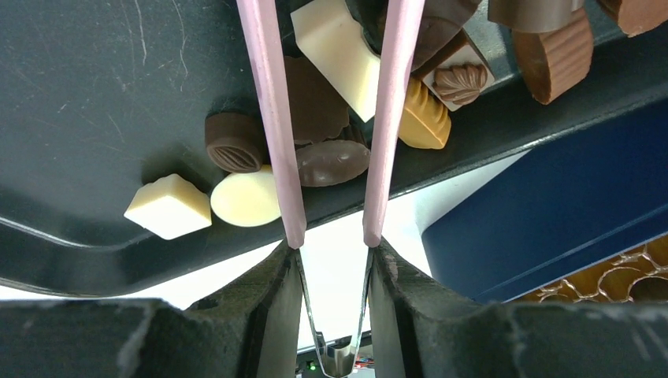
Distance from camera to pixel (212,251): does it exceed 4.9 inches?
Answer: Yes
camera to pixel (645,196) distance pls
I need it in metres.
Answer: It's roughly 0.124 metres from the lens.
